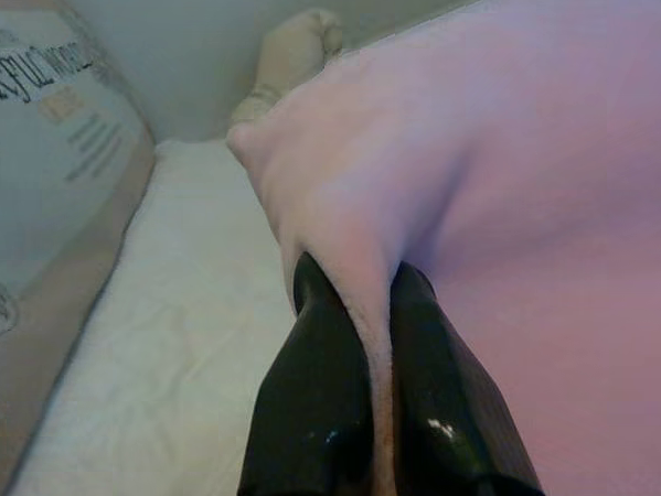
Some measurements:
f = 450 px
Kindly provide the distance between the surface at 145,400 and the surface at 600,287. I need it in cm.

39.4 centimeters.

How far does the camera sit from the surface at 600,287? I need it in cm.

10.6 centimeters.

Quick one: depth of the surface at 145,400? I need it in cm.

40.1 centimeters.

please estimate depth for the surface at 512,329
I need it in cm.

10.0 centimeters.

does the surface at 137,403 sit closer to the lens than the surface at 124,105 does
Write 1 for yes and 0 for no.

1

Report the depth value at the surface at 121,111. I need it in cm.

102.8 centimeters.

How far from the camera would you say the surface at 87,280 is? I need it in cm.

57.2 centimeters.

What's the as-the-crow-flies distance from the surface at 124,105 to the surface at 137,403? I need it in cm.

88.6 centimeters.

